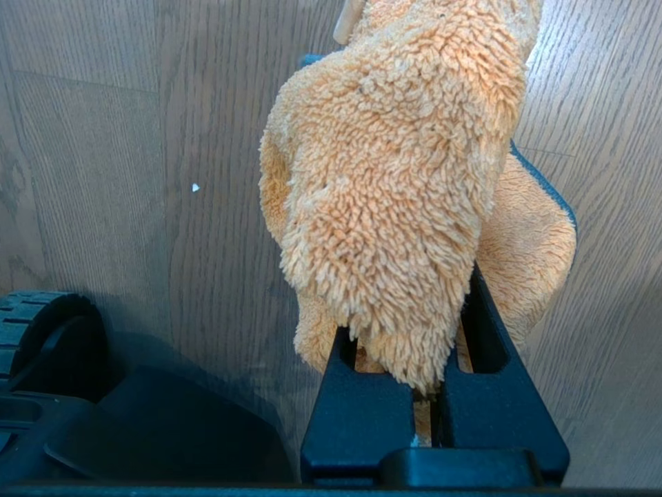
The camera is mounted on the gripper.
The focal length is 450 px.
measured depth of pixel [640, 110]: 359 millimetres.
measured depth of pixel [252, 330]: 511 millimetres.
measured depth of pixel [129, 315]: 519 millimetres.
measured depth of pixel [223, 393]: 554 millimetres.
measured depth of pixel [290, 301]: 491 millimetres.
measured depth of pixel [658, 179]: 380 millimetres.
